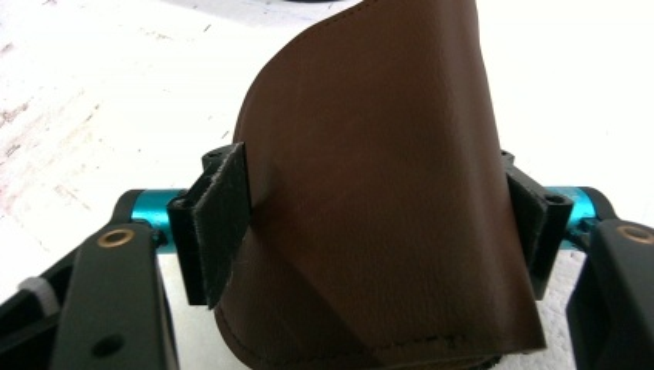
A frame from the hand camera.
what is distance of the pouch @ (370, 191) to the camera about 8.9 cm
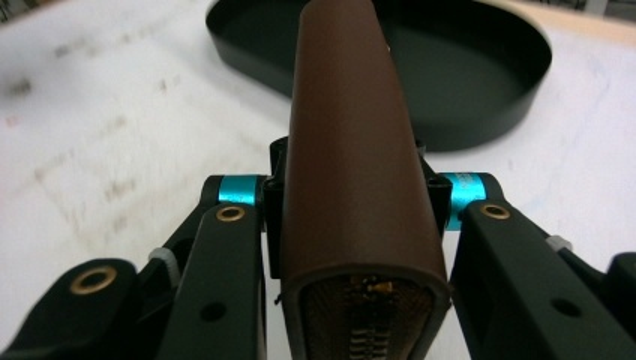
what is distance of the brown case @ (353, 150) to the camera about 7.7 cm
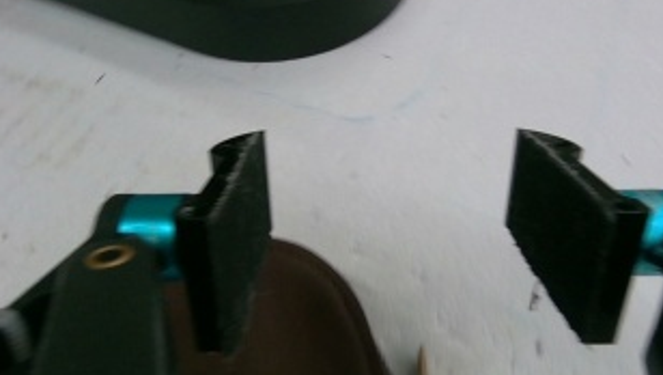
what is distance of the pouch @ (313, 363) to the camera about 12.9 cm
